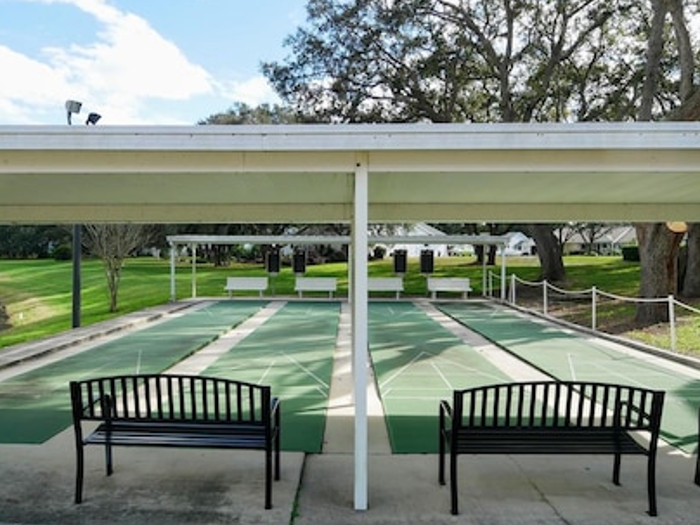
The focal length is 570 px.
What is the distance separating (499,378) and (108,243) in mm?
13560

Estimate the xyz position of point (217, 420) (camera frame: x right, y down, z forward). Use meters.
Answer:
(-0.96, 1.14, 4.07)

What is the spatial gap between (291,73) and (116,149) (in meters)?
18.1

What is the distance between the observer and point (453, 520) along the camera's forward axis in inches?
150

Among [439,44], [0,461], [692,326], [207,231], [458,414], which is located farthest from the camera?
[207,231]

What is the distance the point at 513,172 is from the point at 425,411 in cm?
334

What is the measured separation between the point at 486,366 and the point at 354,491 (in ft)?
18.0

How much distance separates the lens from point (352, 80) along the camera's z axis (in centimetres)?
2056

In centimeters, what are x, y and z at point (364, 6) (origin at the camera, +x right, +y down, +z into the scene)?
(49, -861, 1914)

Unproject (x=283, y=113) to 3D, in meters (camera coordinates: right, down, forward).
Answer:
(-3.19, -7.11, 27.09)

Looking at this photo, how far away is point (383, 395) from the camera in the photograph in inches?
286

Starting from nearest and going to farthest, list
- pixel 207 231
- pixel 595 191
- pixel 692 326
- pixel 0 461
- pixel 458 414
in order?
pixel 458 414
pixel 0 461
pixel 595 191
pixel 692 326
pixel 207 231

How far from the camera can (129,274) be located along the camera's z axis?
3427 cm

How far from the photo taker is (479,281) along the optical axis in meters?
26.7

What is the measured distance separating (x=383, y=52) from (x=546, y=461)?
17491 millimetres

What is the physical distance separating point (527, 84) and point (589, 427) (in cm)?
1952

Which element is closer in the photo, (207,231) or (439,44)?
(439,44)

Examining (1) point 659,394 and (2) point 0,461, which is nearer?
(1) point 659,394

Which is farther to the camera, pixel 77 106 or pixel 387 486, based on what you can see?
pixel 77 106

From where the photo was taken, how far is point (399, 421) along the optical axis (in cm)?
612

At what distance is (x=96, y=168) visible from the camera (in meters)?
4.12

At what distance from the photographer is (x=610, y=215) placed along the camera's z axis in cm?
717

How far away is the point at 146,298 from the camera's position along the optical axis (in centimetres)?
2164
